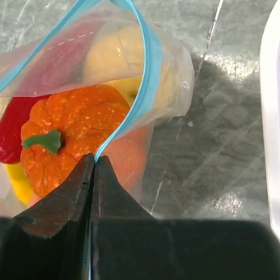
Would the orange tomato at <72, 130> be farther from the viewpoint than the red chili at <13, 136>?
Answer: No
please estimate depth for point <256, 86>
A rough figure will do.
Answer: 279 mm
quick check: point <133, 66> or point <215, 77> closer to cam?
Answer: Point <133, 66>
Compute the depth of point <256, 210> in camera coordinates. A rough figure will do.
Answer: 284 mm
